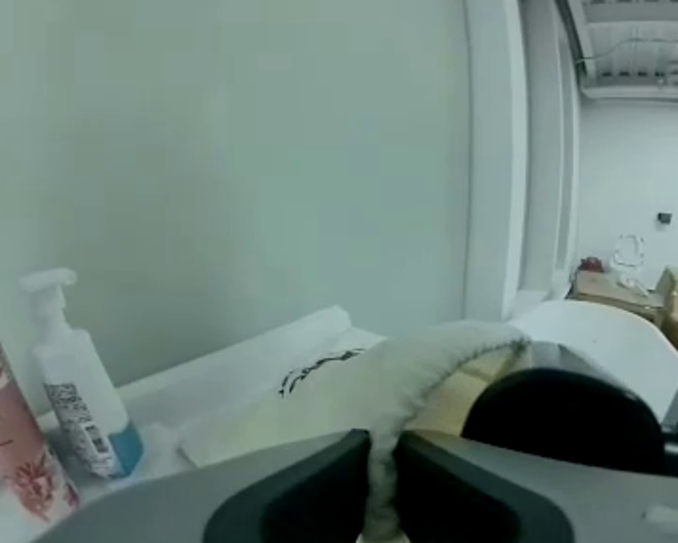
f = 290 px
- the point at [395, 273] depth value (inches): 30.0
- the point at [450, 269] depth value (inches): 38.7
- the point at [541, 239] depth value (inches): 64.3
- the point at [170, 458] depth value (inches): 8.6
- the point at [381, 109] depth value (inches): 25.5
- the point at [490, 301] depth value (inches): 41.1
